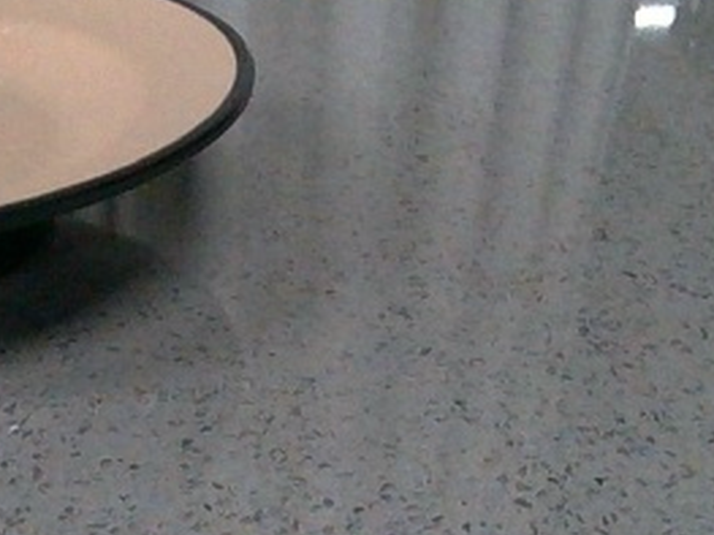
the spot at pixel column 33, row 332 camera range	24 centimetres
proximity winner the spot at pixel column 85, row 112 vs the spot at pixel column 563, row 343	The spot at pixel column 563, row 343
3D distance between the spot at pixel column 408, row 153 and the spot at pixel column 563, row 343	12 centimetres
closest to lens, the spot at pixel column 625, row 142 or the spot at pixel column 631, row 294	The spot at pixel column 631, row 294
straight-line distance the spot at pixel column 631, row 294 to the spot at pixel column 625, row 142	11 centimetres
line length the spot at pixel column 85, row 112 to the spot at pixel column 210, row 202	5 centimetres
